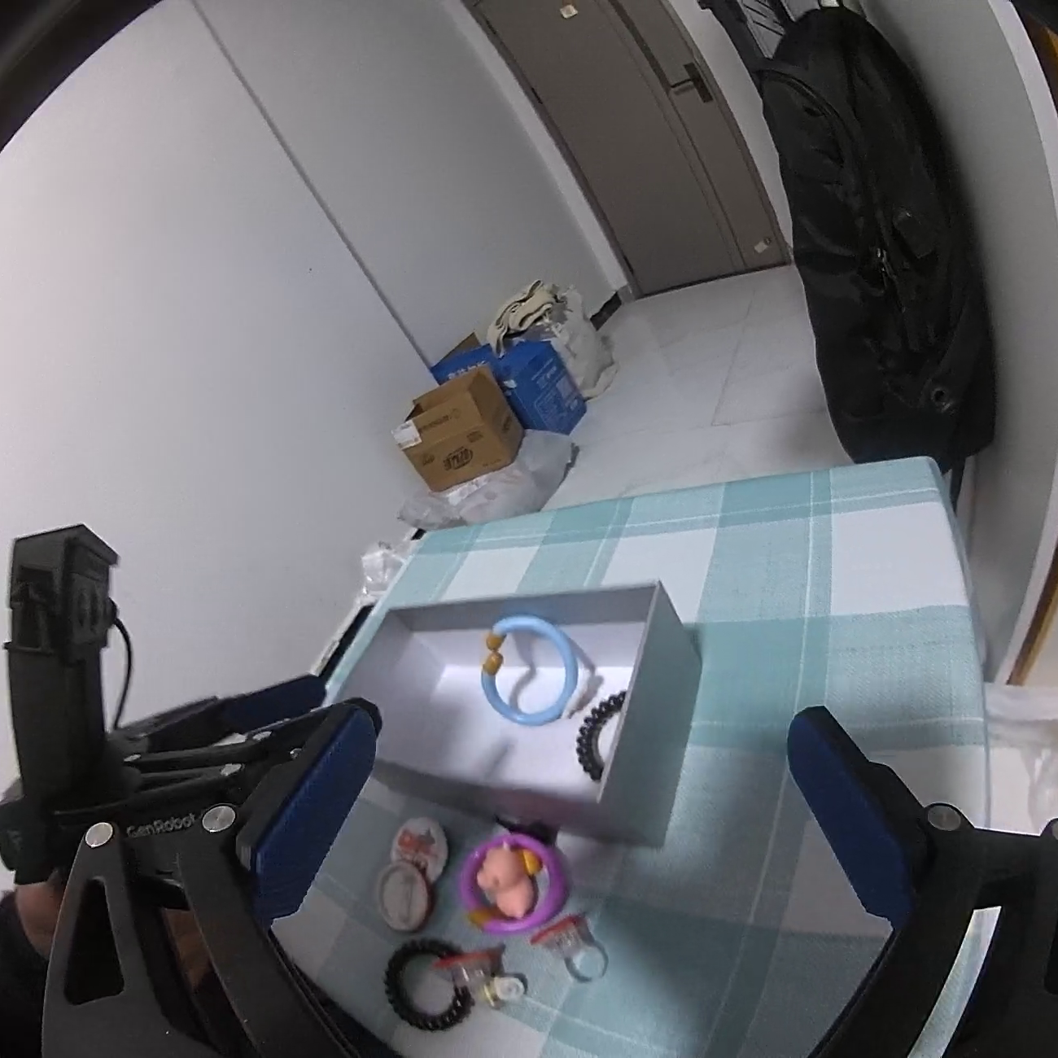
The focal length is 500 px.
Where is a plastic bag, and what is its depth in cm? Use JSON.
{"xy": [513, 490], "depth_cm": 119.5}
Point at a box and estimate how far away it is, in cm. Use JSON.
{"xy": [459, 431], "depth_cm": 117.6}
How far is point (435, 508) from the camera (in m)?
1.243
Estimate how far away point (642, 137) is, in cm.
166.3
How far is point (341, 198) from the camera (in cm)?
104.1
